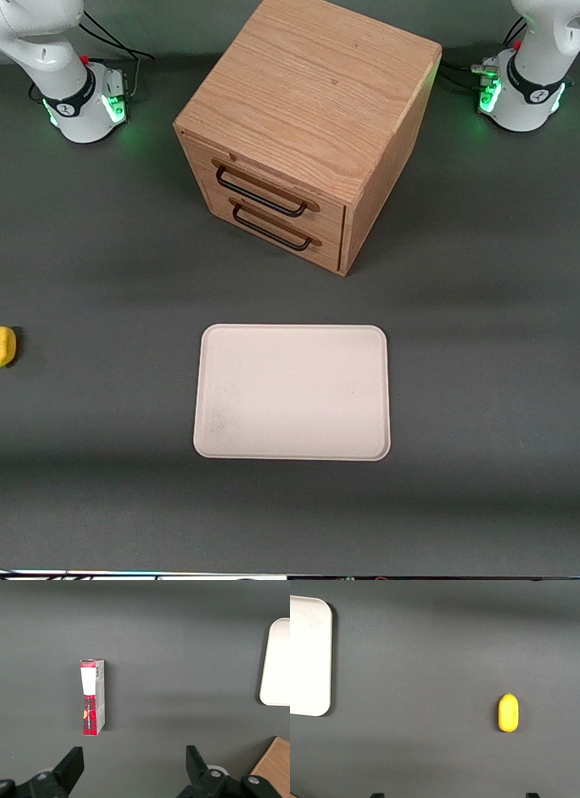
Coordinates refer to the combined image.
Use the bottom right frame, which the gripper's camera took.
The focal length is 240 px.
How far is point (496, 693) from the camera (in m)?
0.571
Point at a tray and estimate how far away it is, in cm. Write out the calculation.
Position in the image: (297, 653)
Endpoints: (300, 596), (300, 714)
Span in the image = 714 - 596 = 118 px
Real span ~ 26.9 cm
Depth = focal length * real span / span in the image = 240 * 26.9 / 118 = 54.7 cm
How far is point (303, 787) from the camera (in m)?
0.599
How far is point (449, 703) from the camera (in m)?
0.573
